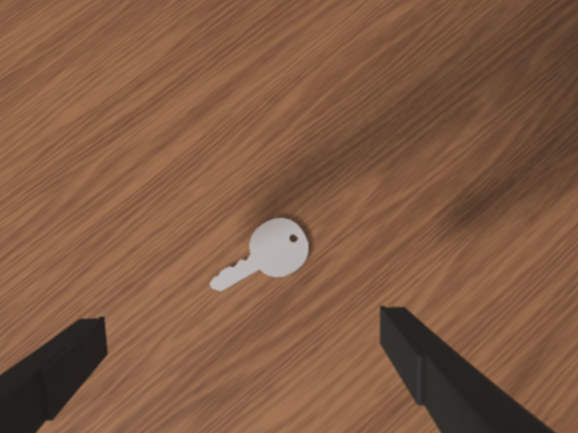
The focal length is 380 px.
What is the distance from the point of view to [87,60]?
0.680ft

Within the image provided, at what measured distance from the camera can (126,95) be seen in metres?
0.200

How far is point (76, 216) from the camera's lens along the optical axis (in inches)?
7.25

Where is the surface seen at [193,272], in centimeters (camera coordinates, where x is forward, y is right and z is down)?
(17.5, -4.5, 2.6)

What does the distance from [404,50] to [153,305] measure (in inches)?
7.06

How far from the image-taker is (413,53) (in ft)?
0.654

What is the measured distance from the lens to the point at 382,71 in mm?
197

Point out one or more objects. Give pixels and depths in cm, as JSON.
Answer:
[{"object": "key", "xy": [268, 254], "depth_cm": 17.3}]

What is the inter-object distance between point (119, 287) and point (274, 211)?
8.0 centimetres

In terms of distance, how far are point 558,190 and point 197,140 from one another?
0.566 ft

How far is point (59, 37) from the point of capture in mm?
212

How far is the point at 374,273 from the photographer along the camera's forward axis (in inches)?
6.75

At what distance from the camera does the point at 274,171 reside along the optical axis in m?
0.186

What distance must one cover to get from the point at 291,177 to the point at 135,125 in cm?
8.8

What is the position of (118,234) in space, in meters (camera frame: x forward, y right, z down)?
(0.181, -0.083, 0.009)
